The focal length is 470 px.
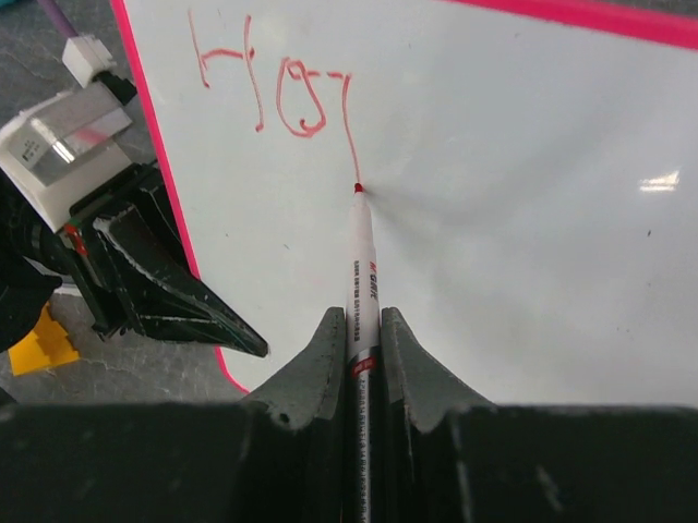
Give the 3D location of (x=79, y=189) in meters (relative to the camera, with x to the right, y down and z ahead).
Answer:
(-0.140, -0.038, 0.251)

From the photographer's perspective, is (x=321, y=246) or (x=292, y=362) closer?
(x=292, y=362)

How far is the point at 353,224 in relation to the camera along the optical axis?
16.3 cm

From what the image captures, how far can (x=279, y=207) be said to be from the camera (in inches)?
8.38

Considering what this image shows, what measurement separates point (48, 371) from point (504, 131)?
45.6 cm

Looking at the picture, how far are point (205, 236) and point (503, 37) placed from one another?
18.0cm

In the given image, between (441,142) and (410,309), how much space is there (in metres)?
0.088

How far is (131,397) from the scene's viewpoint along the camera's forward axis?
413mm

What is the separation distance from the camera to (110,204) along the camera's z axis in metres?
0.254

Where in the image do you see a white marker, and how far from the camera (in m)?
(361, 263), 0.145 m

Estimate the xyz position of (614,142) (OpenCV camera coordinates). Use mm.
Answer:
(76, -34, 130)

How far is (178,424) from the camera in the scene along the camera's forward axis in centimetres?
3.4

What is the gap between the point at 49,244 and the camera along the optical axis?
0.281m

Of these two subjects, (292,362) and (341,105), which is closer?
(292,362)

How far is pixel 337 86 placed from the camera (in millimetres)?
160

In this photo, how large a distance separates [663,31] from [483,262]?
0.309ft

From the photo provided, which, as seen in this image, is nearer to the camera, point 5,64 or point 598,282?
point 598,282

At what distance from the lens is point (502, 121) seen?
142mm
